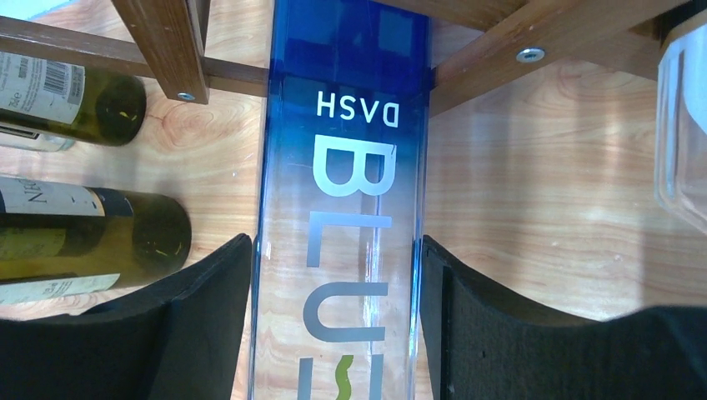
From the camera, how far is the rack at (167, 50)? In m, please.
Around 0.126m
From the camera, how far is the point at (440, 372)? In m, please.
Around 0.103m
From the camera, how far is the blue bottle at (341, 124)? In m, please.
Around 0.125m
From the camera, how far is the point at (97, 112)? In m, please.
Around 0.293m
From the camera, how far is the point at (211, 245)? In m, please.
Around 0.276m
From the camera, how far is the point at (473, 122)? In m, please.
Around 0.195m
